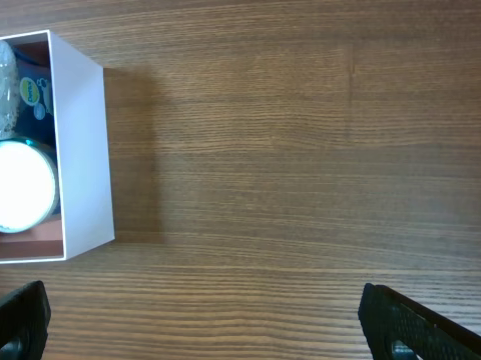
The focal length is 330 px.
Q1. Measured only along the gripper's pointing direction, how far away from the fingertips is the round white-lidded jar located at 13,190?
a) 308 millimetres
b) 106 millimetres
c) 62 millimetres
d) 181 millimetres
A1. d)

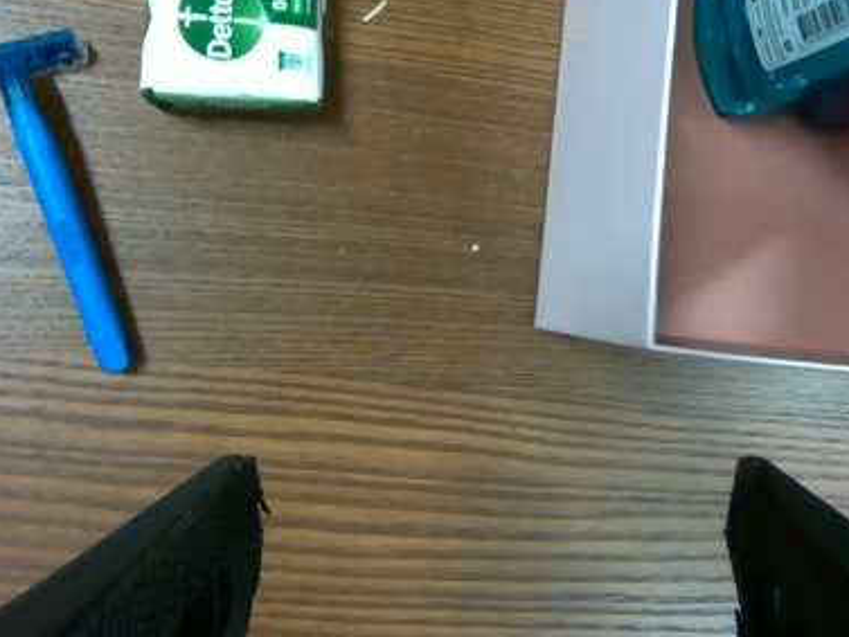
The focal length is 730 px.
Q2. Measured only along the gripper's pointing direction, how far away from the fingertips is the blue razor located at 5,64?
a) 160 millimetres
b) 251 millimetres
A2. a)

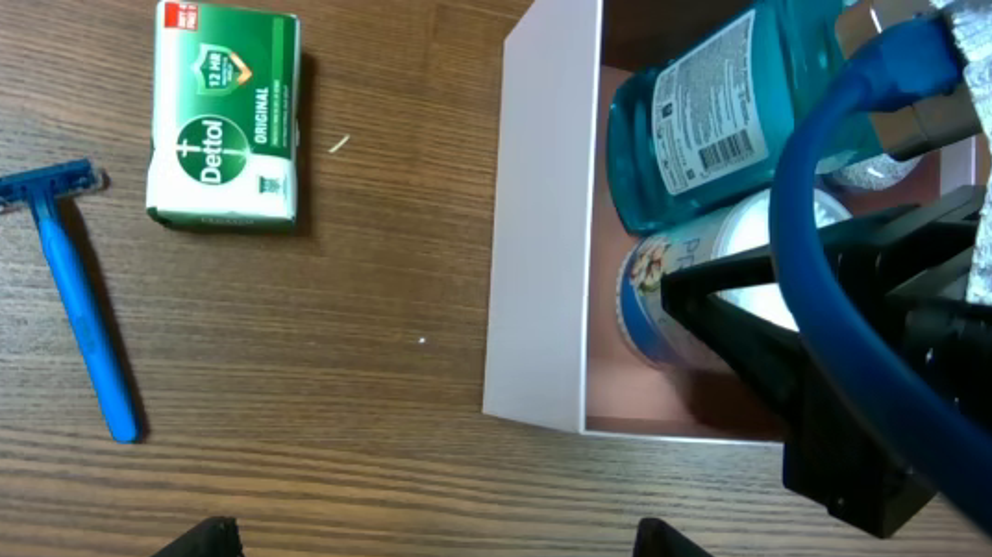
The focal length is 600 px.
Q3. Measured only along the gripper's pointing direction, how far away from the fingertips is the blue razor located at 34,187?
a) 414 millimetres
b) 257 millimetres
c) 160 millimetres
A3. c)

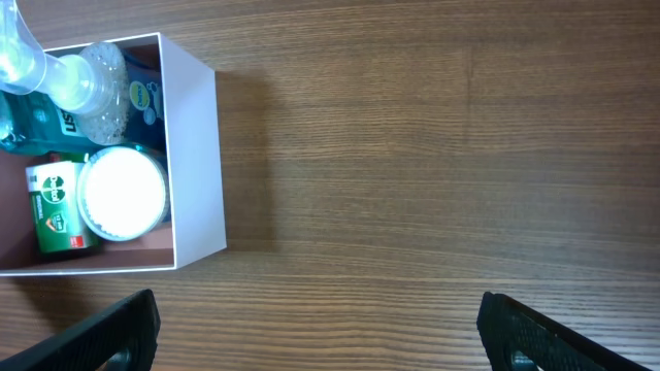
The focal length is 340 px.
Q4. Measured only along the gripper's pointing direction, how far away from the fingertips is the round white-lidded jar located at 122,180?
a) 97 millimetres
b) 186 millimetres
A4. b)

